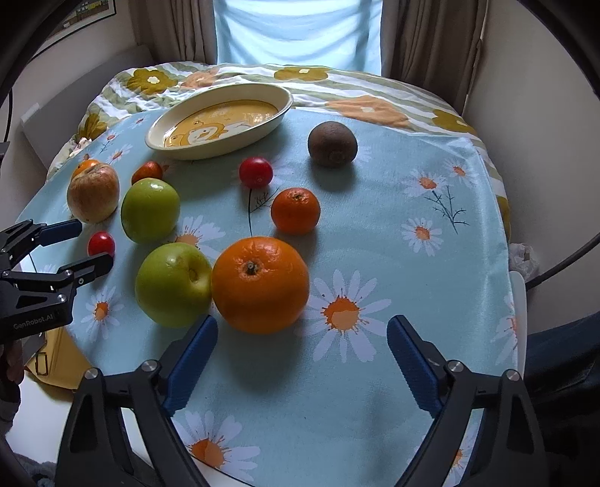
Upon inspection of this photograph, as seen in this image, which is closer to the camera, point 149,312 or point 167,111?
point 149,312

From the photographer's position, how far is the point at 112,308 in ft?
0.47

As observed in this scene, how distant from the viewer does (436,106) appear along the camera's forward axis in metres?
0.74

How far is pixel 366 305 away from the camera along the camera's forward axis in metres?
0.15

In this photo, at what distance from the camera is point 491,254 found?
0.16 metres

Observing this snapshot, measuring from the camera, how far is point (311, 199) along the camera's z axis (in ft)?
0.52

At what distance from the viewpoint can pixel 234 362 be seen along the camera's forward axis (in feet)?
0.42

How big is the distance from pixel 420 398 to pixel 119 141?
1.749ft

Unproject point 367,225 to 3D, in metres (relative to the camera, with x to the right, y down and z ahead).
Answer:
(0.054, -0.025, 0.182)

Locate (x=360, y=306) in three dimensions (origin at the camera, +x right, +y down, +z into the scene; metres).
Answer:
(0.040, 0.034, 0.148)

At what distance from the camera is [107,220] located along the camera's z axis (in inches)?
7.60

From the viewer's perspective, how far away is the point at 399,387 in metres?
0.12

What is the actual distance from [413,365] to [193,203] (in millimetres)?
212

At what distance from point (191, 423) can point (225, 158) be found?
25.0 centimetres

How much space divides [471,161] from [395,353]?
295 millimetres

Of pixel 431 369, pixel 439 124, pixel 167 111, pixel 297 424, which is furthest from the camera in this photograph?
pixel 439 124

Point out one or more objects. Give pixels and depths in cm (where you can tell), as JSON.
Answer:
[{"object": "counter", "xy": [374, 261], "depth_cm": 16.5}, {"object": "window", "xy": [297, 30]}, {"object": "tablecloth", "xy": [393, 231], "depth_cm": 17.9}]

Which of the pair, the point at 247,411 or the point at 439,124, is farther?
the point at 439,124
